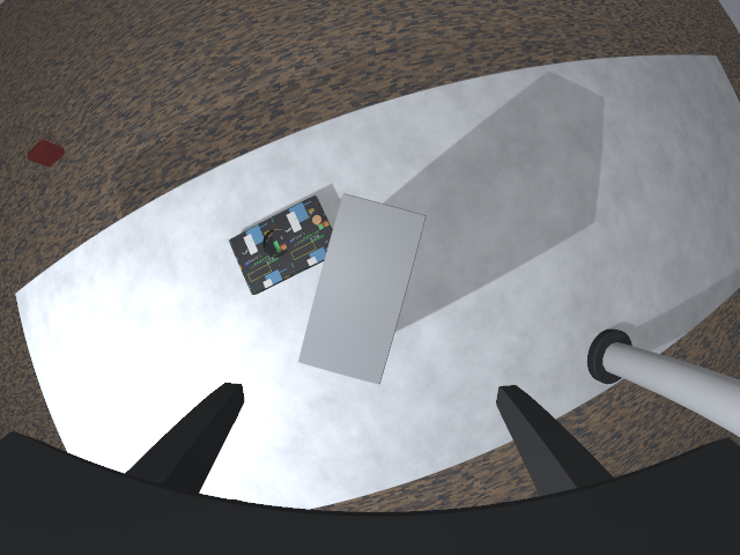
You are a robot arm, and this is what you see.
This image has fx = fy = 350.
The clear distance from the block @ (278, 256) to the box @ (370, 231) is 0.6 cm.
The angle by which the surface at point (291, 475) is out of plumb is 90°.
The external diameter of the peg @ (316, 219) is 1.2 cm.
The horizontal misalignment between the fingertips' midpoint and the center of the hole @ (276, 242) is 15.2 cm.
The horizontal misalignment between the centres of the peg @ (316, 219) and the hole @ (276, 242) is 6.3 cm.
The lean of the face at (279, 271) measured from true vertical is 90°.
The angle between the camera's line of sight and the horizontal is 90°.
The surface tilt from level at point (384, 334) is 0°.
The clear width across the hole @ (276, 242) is 3.9 cm.
